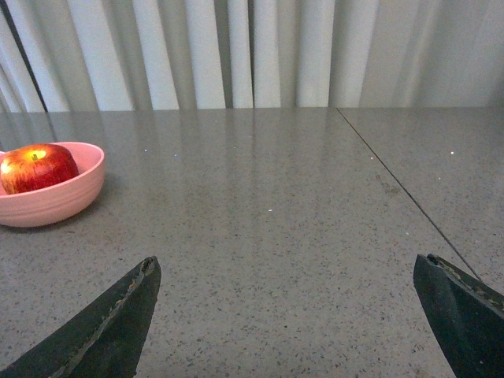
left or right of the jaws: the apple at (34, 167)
left

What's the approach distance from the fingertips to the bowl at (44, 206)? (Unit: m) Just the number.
0.166

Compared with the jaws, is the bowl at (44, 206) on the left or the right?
left

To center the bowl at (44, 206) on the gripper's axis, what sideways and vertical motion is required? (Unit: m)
left by 0.201, down by 0.086

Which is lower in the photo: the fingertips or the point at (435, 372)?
the point at (435, 372)

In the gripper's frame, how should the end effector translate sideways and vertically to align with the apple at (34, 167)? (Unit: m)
left by 0.225, down by 0.063

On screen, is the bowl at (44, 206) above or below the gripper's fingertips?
above

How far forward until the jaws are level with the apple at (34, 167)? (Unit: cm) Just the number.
20.3

